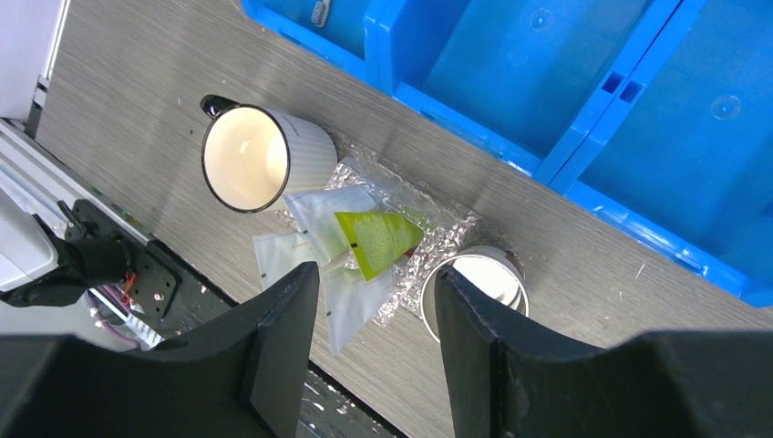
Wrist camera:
Input: My fingers vs the mug seen at [269, 157]: how far apart, left to right? [cm]
Output: 9.9 centimeters to the left
Input: Estimate the distance between the camera and the mug seen at [269, 157]. [cm]
Output: 36.1 centimeters
